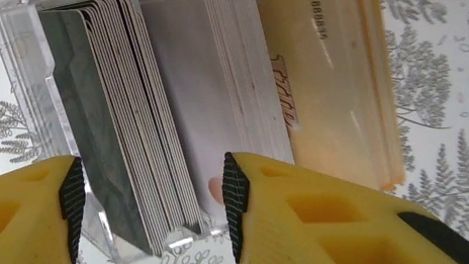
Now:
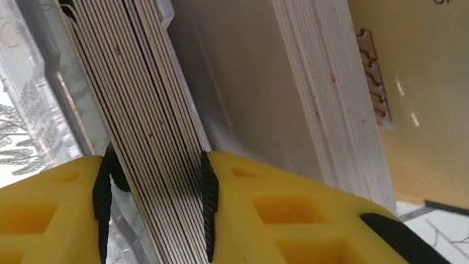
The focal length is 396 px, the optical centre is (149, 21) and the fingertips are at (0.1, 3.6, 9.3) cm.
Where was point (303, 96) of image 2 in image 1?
[232, 98]
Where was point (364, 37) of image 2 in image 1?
[279, 61]
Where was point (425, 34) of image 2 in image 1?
[314, 59]
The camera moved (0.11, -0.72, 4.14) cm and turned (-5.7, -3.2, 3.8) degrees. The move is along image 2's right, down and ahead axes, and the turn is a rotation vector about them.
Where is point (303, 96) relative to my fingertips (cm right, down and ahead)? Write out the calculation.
Same point in image 1: (232, 98)
Lens distortion: small
Corrected for the turn = (232, 98) rotated by (5.7, 3.2, -3.8) degrees = (258, 52)
Disparity in x = 258 - 303 = -45 px
Pixels from centre = 258 - 149 = 109 px
Depth = (focal length · move right - pixels from centre · move ahead) / disparity = (396 · 0.11 - 109 · 4.14) / (-45) = (43.56 - 451.26) / (-45) = -407.7 / (-45) = 9.1 cm
Right of the camera = (x - centre x) · depth / focal length = (303 - 149) · 9.1 / 396 = 3.5 cm
Down from the camera = (y - centre y) · depth / focal length = (96 - 21) · 9.1 / 396 = 1.7 cm
Offset = (right, down, depth) - fingertips = (3.5, 1.7, 9.1) - (0.1, 3.6, 9.3) = (3.4, -1.9, -0.2) cm
Would closing now pinch that exact spot? maybe
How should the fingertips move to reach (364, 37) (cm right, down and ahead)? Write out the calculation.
Same point in image 1: (279, 61)
Lens distortion: small
Corrected for the turn = (279, 61) rotated by (5.7, 3.2, -3.8) degrees = (305, 12)
Disparity in x = 305 - 364 = -59 px
Pixels from centre = 305 - 149 = 156 px
Depth = (focal length · move right - pixels from centre · move ahead) / disparity = (396 · 0.11 - 156 · 4.14) / (-59) = (43.56 - 645.84) / (-59) = -602.28 / (-59) = 10.2 cm
Right of the camera = (x - centre x) · depth / focal length = (364 - 149) · 10.2 / 396 = 5.5 cm
Down from the camera = (y - centre y) · depth / focal length = (37 - 21) · 10.2 / 396 = 0.4 cm
Offset = (right, down, depth) - fingertips = (5.5, 0.4, 10.2) - (0.1, 3.6, 9.3) = (5.4, -3.2, 0.9) cm
Would closing now pinch that exact spot? no
